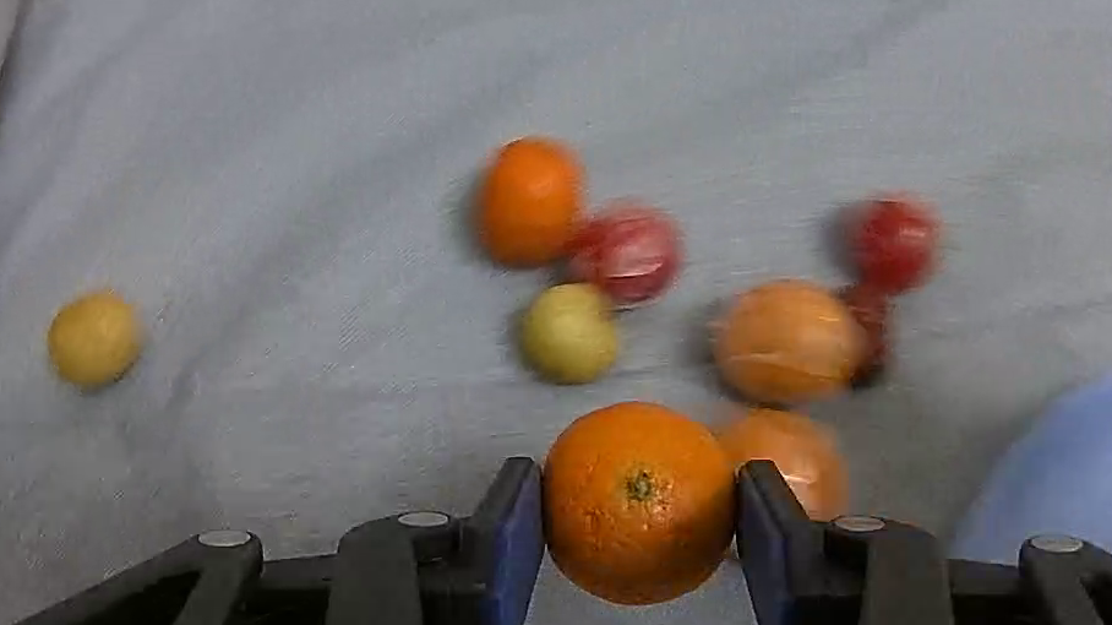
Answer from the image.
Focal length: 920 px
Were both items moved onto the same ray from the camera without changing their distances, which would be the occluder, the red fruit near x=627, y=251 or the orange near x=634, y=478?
the orange

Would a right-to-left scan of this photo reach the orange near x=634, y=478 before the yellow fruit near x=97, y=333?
yes

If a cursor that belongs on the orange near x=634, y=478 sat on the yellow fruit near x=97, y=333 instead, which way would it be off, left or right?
left

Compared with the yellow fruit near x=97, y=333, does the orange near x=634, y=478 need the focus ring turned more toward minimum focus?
yes

